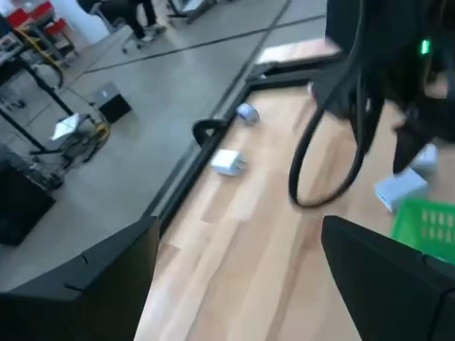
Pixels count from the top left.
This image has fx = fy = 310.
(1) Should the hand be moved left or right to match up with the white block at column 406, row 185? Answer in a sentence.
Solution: Aligning the TCP with the white block at column 406, row 185 requires a shift to the right.
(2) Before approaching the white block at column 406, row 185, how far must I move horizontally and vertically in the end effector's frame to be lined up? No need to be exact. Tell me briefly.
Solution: Shift 22 cm right and 8 cm down.
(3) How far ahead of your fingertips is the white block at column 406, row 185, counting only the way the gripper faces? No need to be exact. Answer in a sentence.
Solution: The gripper's remaining advance to be level with the white block at column 406, row 185 is 24 cm.
